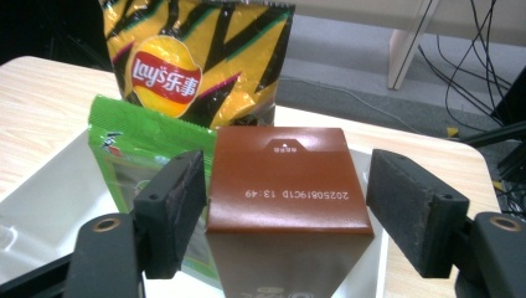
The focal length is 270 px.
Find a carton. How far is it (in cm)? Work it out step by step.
Location: (289, 229)
Opposite edges: (209, 212), (366, 212)
Apparent size = 366 - 209 = 157 px
True size ≈ 4.2 cm
Depth = focal length * true size / apparent size = 270 * 4.2 / 157 = 7.2 cm
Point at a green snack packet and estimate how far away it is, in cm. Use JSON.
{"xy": [138, 138], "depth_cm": 17.8}
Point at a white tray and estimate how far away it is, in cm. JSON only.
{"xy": [62, 196], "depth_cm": 25.6}
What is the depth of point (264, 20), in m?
0.141
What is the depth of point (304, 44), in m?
1.868
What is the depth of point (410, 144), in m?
0.358
